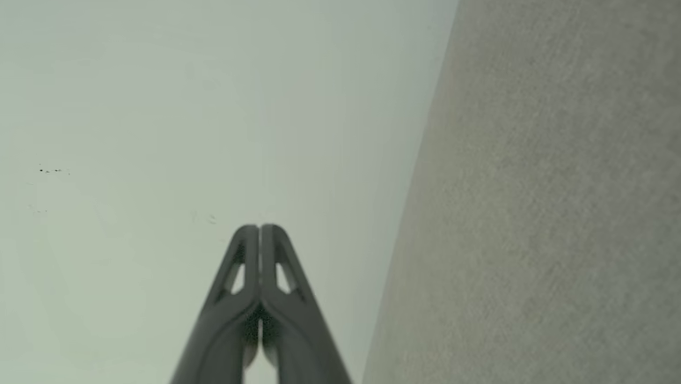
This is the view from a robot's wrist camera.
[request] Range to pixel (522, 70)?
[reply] I'd estimate 25.0 cm.
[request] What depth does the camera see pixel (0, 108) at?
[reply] About 53.0 cm.
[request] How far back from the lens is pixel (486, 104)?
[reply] It's about 28.7 cm away.
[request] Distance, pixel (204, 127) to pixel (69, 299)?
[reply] Just about 44.2 cm.
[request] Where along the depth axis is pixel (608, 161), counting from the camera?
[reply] I'd say 19.1 cm.
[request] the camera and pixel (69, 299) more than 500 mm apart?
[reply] yes
